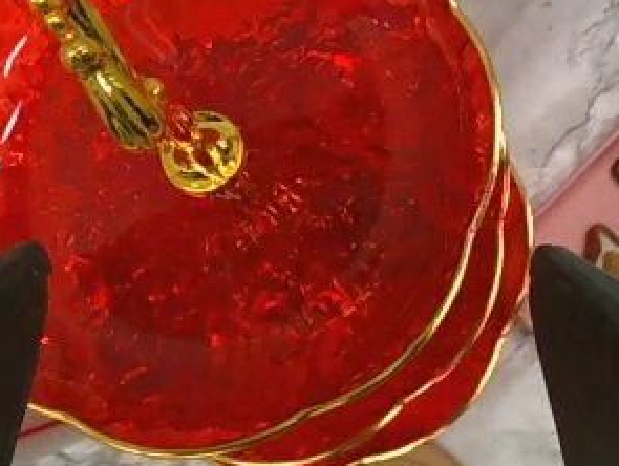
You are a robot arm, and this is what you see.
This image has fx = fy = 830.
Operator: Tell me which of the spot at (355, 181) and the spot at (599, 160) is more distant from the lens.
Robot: The spot at (599, 160)
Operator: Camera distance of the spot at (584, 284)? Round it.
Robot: 0.12m
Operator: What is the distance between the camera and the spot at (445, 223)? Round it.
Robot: 0.21m
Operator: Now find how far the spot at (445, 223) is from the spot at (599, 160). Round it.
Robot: 0.26m
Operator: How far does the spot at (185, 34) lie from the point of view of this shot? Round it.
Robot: 0.23m
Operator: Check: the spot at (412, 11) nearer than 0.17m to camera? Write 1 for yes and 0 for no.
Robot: 0
